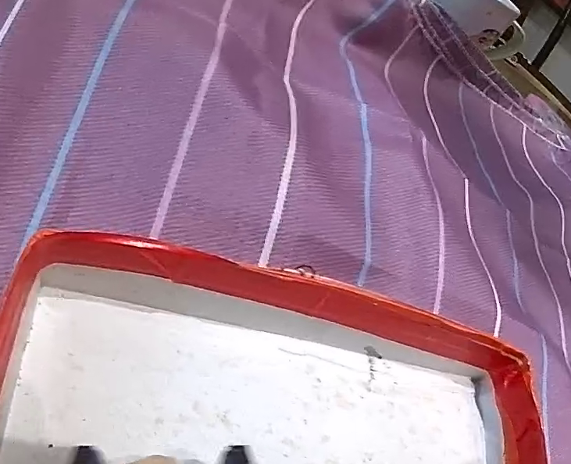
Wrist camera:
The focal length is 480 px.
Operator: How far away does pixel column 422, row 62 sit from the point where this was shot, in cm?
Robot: 36.2 cm
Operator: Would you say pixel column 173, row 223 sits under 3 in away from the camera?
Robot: no
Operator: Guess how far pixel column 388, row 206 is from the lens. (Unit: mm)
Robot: 220 mm
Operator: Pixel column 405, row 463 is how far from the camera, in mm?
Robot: 163 mm
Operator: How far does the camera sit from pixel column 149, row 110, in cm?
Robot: 17.7 cm
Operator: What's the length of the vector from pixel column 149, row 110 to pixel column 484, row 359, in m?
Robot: 0.169 m
